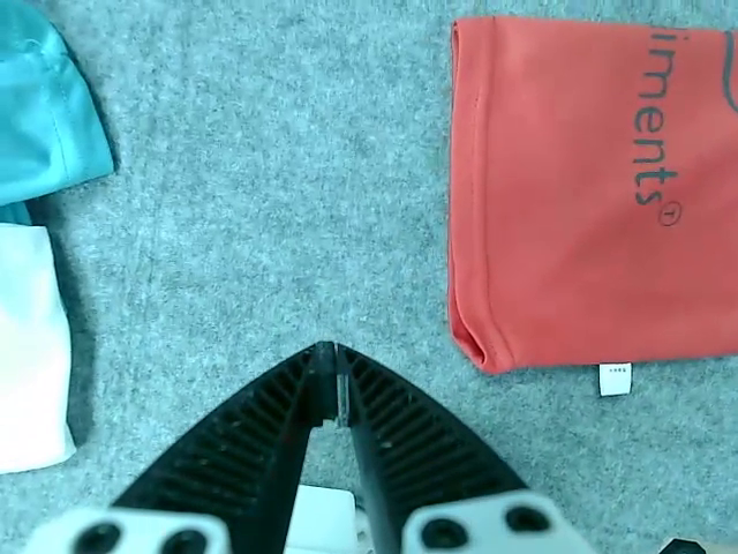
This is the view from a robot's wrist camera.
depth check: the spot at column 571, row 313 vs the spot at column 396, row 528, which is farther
spot at column 571, row 313
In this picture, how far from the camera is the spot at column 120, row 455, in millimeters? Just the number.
251
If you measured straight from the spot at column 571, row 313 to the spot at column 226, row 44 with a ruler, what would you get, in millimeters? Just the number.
192
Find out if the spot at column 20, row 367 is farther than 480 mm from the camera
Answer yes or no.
No
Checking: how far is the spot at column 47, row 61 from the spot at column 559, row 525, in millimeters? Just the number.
231
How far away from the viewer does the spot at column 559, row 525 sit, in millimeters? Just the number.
74
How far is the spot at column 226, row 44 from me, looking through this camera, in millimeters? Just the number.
225
